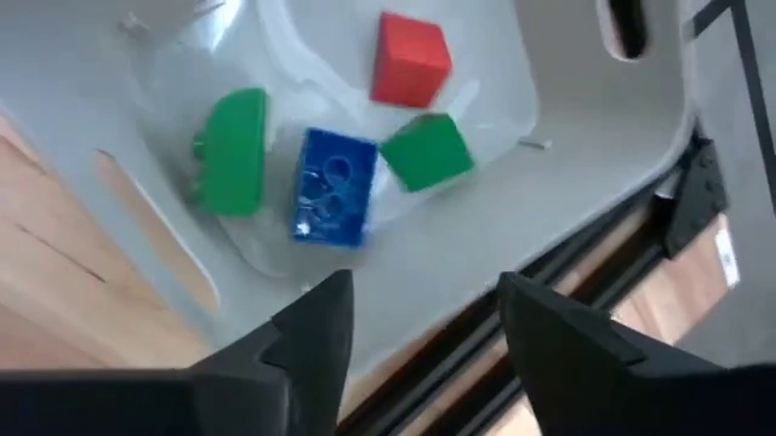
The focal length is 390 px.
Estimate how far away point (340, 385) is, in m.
0.095
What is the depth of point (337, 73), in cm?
17.6
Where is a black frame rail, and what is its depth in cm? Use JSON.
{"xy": [633, 269], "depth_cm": 27.7}
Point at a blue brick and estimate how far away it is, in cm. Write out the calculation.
Location: (334, 188)
Opposite edges: (324, 244), (342, 135)
Size in the image = √((342 − 324)² + (244 − 135)²) = 110 px
Physical size ≈ 4.5 cm
Distance from the camera = focal length × physical size / size in the image = 390 × 4.5 / 110 = 16.0 cm
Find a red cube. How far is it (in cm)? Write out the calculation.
Location: (410, 59)
Opposite edges: (376, 56), (452, 66)
Size in the image = √((452 − 376)² + (66 − 56)²) = 77 px
Physical size ≈ 3.4 cm
Distance from the camera = focal length × physical size / size in the image = 390 × 3.4 / 77 = 17.2 cm
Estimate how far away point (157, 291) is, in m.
0.176
